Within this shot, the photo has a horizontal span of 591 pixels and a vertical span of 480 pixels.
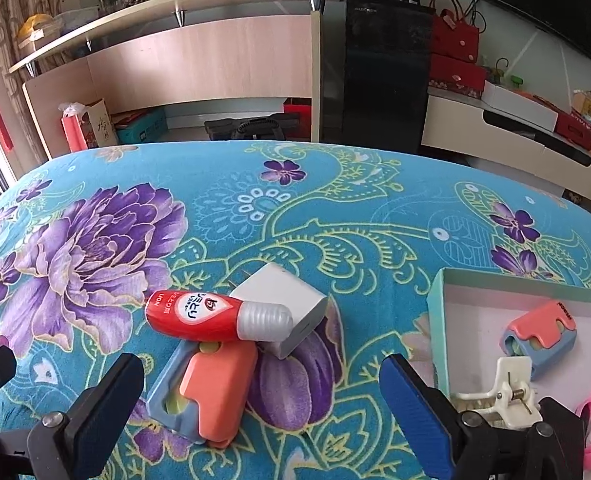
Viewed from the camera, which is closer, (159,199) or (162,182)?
(159,199)

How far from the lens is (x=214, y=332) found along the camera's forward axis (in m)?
0.131

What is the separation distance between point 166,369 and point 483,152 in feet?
4.617

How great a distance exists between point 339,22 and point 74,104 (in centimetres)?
122.4

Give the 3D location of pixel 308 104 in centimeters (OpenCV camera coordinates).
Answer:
(7.4, -63.5, 129.9)

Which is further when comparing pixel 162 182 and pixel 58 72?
pixel 58 72

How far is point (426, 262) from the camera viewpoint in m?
0.210

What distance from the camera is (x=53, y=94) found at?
934mm

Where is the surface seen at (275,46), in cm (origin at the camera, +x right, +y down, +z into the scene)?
(-5.7, -83.8, 108.9)

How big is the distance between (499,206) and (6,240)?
1.808ft

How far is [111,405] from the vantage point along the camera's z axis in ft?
0.227

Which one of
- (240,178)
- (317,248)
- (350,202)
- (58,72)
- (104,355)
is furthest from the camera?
(58,72)

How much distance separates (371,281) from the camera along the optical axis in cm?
19.7

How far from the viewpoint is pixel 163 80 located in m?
1.213

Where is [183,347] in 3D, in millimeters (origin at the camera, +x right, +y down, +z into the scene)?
(-58, 56, 142)

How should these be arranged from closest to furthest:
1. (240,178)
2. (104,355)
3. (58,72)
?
(104,355), (240,178), (58,72)

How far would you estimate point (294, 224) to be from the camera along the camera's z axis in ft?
0.770

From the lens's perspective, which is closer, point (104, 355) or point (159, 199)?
point (104, 355)

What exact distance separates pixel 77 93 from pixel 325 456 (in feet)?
5.578

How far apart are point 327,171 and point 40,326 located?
288 millimetres

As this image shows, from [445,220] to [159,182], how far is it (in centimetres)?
28.2

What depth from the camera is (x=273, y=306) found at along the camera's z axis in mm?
136

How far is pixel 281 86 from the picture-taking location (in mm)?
1220
